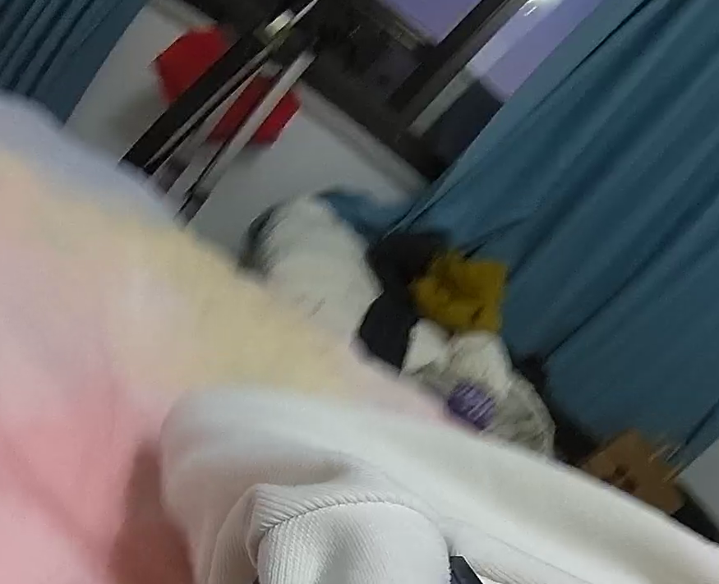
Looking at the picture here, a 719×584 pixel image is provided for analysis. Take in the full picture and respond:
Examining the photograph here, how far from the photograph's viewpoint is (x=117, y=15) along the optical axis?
5.361ft

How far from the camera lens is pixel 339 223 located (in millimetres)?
1571

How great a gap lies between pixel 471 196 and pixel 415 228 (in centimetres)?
19.7

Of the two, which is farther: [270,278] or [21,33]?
[21,33]

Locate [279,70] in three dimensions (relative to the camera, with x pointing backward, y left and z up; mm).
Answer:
(-1484, 197, 565)

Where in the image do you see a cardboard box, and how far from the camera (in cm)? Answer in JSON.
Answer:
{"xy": [636, 469], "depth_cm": 169.9}

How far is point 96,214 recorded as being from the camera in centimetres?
52.0

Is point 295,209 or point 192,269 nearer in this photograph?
point 192,269

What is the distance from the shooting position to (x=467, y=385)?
52.09 inches

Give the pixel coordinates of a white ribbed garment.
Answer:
(352, 559)

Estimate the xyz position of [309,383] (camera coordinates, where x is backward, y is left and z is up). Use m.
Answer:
(-0.567, 0.046, -0.083)

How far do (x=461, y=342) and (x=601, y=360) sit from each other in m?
0.80

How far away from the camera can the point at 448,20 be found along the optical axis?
6.347 feet

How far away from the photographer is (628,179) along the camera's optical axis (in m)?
1.80

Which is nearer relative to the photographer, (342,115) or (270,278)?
(270,278)

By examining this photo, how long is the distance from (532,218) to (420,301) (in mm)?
586

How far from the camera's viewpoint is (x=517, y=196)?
1.76 metres

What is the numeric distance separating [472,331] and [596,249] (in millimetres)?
702

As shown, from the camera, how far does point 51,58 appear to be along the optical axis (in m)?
1.63
